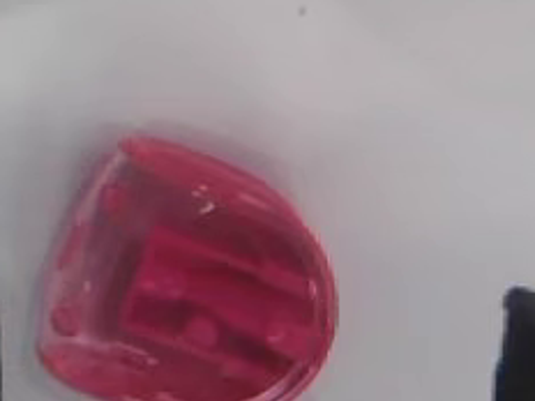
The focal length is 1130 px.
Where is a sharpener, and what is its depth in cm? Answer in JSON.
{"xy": [185, 314], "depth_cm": 15.7}
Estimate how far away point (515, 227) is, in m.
0.179
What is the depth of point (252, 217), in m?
0.157
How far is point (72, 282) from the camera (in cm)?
15.6
